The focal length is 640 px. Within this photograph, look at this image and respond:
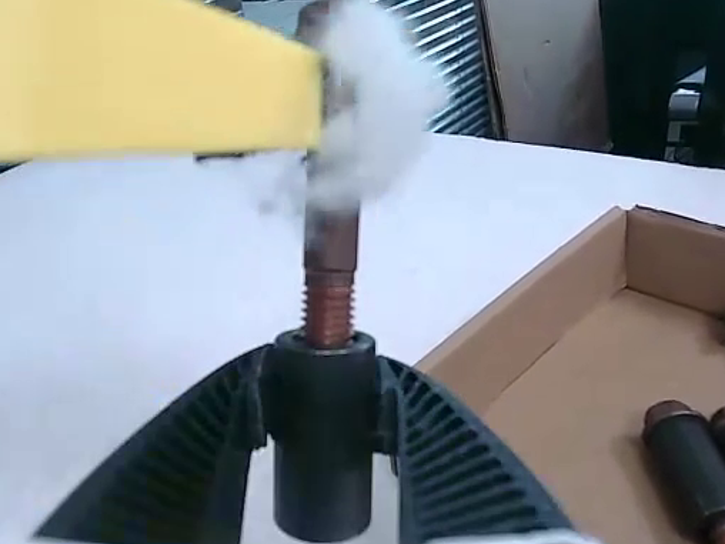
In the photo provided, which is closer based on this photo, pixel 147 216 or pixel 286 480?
pixel 286 480

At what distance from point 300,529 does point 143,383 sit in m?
0.201

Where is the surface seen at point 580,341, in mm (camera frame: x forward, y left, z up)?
(288, -96, -31)

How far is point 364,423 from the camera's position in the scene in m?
0.121

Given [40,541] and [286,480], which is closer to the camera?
[40,541]

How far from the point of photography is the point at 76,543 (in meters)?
0.079

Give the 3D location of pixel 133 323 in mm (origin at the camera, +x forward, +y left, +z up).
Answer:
(344, 124, -28)

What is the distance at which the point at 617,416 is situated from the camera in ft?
0.823

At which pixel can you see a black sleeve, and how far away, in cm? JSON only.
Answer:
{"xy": [323, 453], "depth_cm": 11.9}

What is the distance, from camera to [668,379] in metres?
0.263

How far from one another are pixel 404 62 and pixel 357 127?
15mm

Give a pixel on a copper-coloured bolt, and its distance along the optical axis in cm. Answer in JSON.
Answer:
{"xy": [330, 254], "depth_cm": 11.9}

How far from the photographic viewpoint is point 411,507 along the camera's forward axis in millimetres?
89

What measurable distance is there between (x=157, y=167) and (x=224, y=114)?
1.609ft

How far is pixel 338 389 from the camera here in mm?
118

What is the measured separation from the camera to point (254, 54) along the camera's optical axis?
0.088 metres

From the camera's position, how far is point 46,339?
34.1cm

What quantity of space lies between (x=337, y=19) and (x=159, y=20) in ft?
0.132

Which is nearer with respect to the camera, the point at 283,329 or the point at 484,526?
the point at 484,526
